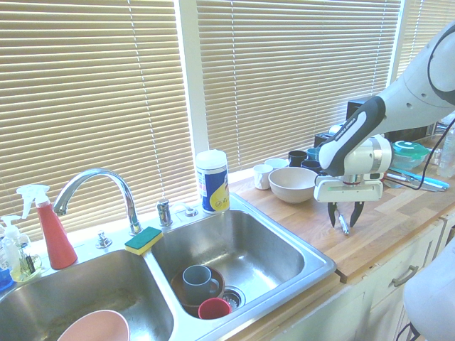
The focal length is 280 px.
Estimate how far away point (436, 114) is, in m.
0.485
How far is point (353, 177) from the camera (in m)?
0.796
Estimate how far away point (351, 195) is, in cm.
84.4
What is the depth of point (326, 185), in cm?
83.3
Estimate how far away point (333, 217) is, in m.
0.883
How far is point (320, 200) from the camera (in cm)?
85.3
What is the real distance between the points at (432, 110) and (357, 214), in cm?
46.8
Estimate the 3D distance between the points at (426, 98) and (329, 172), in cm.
27.5
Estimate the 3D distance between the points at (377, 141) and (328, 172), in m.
0.141
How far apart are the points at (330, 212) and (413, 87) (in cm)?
48.5
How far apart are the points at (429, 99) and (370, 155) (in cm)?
22.6
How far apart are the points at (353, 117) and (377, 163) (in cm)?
16.0
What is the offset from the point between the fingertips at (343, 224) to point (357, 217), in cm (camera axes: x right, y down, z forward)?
3.5, -2.9, -2.4
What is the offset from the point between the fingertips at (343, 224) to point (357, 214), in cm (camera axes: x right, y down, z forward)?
3.5, -3.9, -2.8
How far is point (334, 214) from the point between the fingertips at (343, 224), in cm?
6.1
